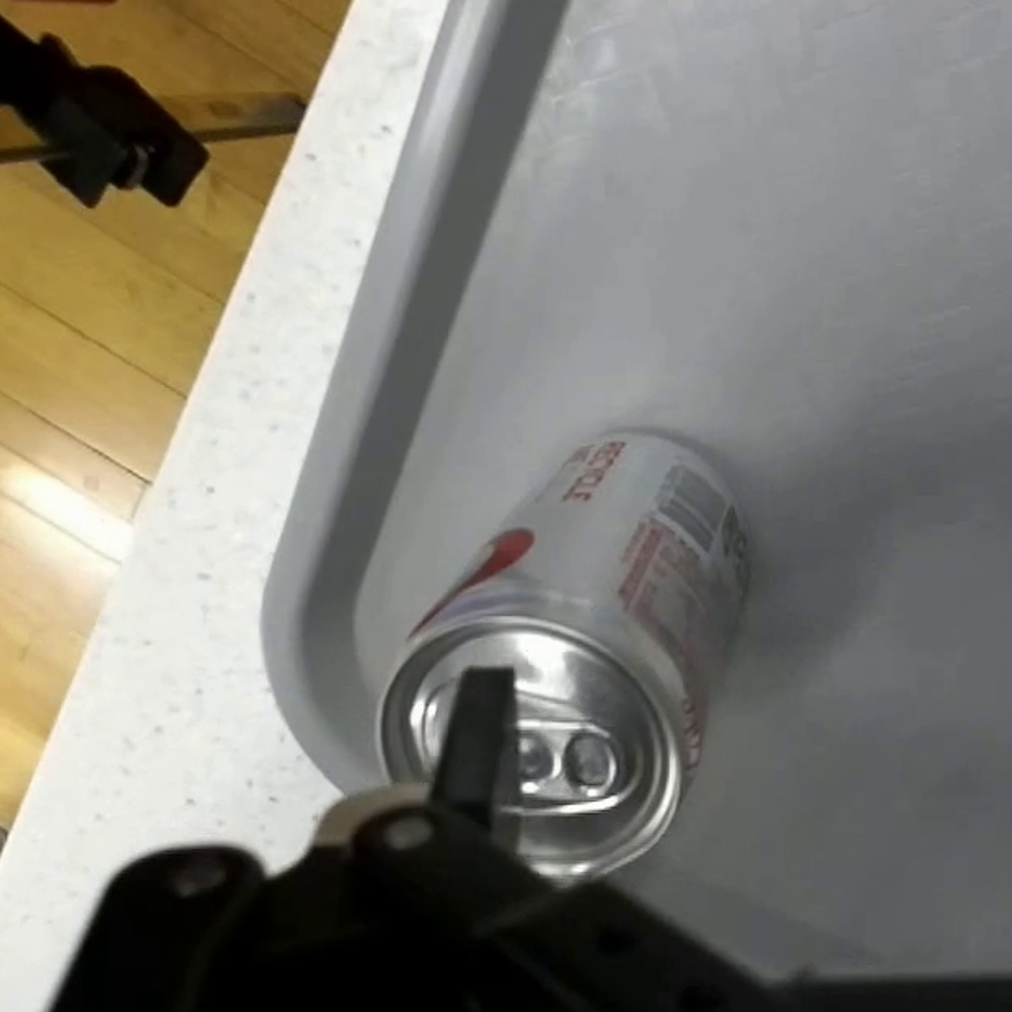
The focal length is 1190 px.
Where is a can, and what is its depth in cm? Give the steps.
Pixel: (607, 569)
Edge pixels: (468, 569), (707, 719)
Size in pixels = sqrt((707 - 468)^2 + (719 - 569)^2) = 282 px
Physical size: about 5.1 cm
Distance from the camera = focal length * physical size / size in pixels = 1190 * 5.1 / 282 = 21.5 cm
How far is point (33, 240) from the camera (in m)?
1.25
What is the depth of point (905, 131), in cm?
25.1
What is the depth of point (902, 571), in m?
0.29
